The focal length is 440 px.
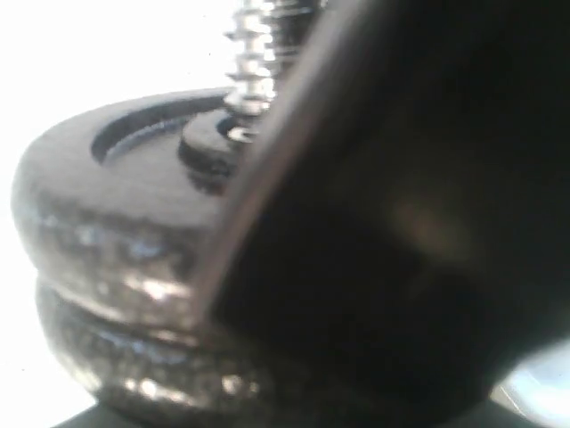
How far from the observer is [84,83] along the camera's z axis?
221 millimetres

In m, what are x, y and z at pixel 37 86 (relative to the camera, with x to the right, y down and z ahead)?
(-0.121, -0.053, 0.219)

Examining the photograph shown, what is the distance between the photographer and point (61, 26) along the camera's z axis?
8.79 inches

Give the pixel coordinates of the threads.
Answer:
(259, 54)

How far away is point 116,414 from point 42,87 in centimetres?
20.2

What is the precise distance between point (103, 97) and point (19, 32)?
54 millimetres

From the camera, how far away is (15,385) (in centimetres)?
20.1

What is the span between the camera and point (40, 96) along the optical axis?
21.9 cm

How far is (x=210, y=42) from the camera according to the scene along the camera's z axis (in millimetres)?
222

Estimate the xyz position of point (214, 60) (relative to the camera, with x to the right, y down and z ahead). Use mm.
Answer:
(-35, -68, 222)

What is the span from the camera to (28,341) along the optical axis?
0.204 meters

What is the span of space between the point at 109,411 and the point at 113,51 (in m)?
0.201

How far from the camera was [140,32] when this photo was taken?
226mm

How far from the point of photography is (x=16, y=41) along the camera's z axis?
221mm
